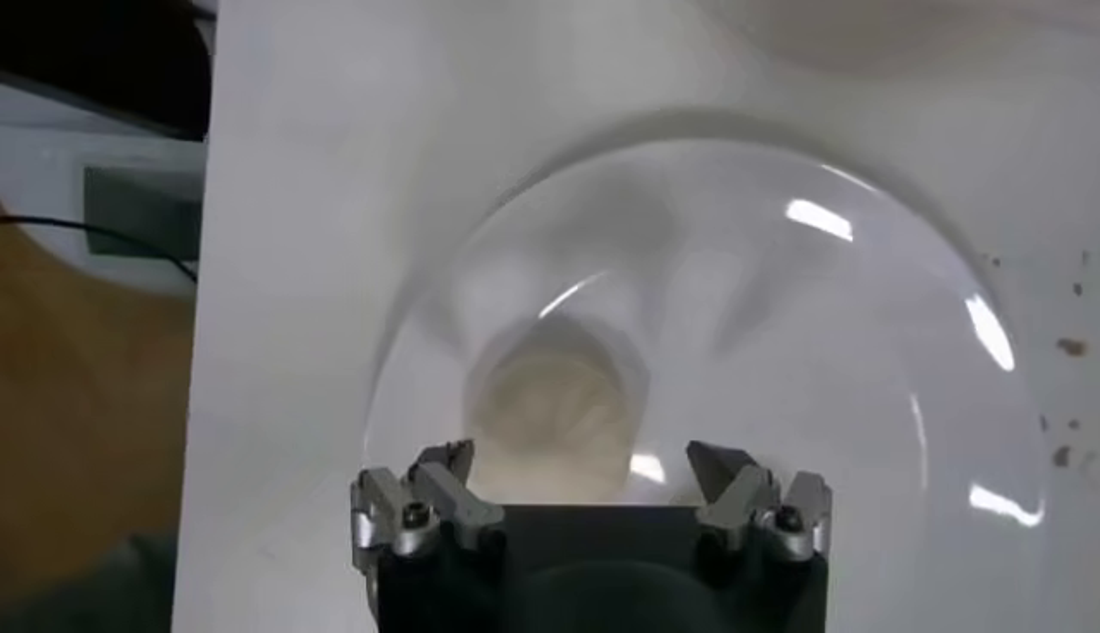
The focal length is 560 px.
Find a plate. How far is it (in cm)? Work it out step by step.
Location: (781, 308)
Edge pixels: (455, 261), (1043, 474)
Span in the image = sqrt((1043 - 455)**2 + (474 - 261)**2) = 625 px
Physical span ~ 30.1 cm
Depth = focal length * physical span / span in the image = 560 * 30.1 / 625 = 27.0 cm
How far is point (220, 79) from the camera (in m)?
0.277
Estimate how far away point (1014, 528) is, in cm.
27.4
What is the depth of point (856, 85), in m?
0.283
